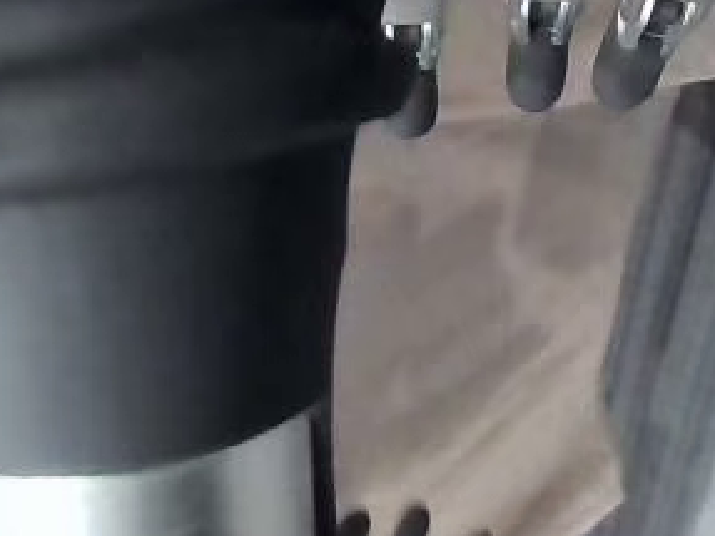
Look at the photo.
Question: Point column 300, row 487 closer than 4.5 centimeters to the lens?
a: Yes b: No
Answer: b

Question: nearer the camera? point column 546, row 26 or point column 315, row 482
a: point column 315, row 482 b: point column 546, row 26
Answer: a

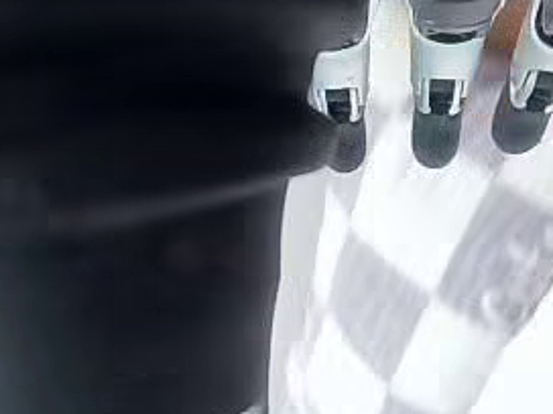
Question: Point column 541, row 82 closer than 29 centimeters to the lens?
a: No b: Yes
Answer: b

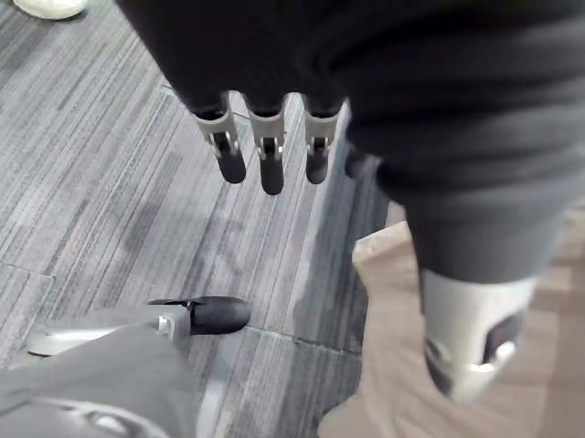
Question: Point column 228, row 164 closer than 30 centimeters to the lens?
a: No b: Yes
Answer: b

